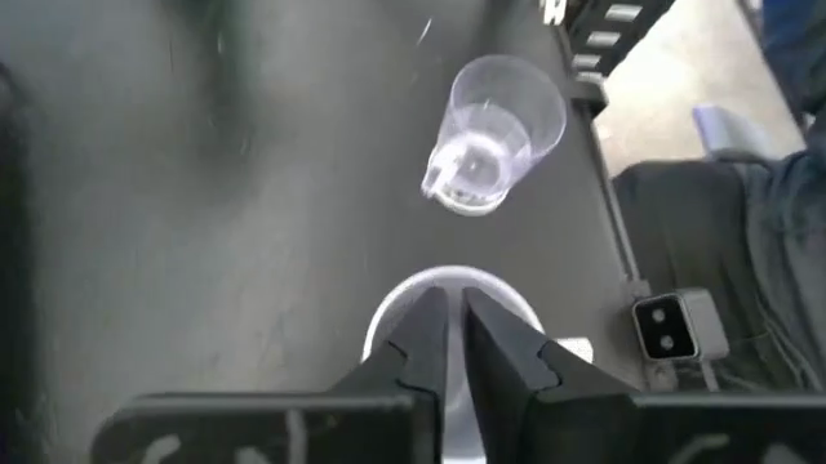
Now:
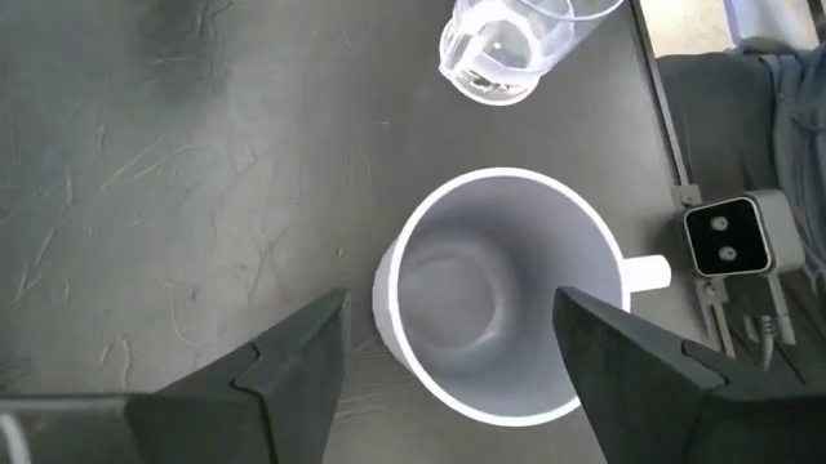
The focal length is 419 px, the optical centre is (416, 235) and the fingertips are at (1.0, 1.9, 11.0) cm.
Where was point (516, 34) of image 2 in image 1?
[489, 157]
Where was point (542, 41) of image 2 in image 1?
[509, 164]
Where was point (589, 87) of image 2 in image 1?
[553, 200]
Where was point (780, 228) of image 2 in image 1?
[704, 321]
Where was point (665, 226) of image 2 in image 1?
[618, 316]
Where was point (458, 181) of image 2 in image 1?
[419, 276]
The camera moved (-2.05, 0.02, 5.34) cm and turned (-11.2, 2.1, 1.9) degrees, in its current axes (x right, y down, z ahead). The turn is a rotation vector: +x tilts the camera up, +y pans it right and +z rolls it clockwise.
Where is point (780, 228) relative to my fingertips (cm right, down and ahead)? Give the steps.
Match in image 1: (704, 321)
Lens distortion: small
With the camera's turn undone = (704, 321) rotated by (11.2, -2.1, -1.9) degrees = (678, 228)
Disparity in x = 678 - 780 = -102 px
Pixels from centre = 678 - 416 = 262 px
Depth = (focal length * move right - pixels from centre * move ahead) / disparity = (419 * (-2.05) - 262 * 5.34) / (-102) = (-858.95 - 1399.08) / (-102) = -2258.03 / (-102) = 22.1 cm
Right of the camera ≈ 19.5 cm
Down from the camera ≈ -0.4 cm
Offset = (right, down, depth) - fingertips = (19.5, -0.4, 22.1) - (1.0, 1.9, 11.0) = (18.5, -2.3, 11.1) cm
Would the fingertips close on that exact spot? no
